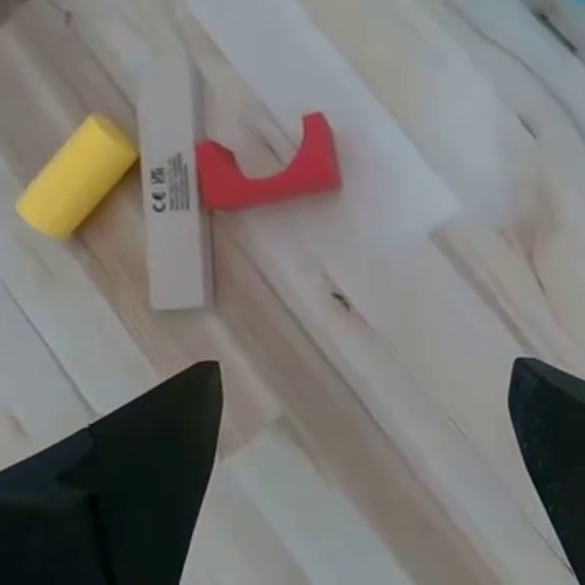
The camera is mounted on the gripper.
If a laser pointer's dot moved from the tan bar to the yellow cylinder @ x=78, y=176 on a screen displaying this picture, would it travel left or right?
left
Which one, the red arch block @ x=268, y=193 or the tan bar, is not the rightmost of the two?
the tan bar
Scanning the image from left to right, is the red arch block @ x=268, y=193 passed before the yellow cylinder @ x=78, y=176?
no
